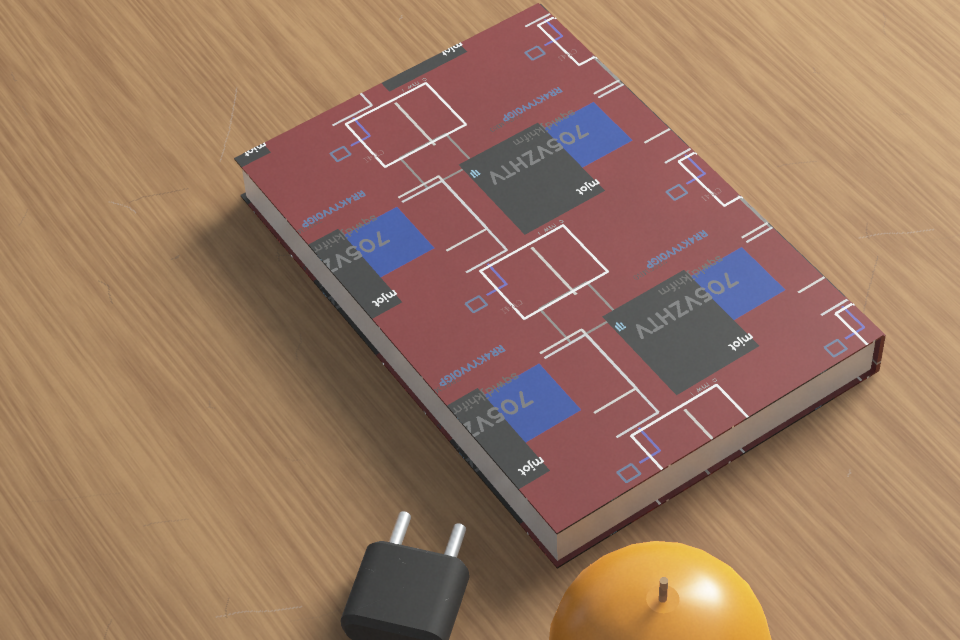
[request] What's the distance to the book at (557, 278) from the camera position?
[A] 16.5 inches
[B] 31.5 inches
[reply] B
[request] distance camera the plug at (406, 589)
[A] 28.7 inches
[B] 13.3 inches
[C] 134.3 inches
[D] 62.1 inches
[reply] A
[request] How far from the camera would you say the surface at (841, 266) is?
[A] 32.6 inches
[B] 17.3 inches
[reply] A
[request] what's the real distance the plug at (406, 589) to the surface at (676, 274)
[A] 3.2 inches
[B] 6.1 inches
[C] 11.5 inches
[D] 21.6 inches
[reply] B
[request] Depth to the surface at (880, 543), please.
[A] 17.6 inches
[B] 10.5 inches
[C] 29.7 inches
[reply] C
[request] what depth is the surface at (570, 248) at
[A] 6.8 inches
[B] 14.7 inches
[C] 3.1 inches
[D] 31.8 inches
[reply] D
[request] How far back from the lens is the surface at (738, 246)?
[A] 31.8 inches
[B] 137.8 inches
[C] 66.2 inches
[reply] A
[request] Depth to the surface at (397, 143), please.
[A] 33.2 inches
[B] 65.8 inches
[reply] A
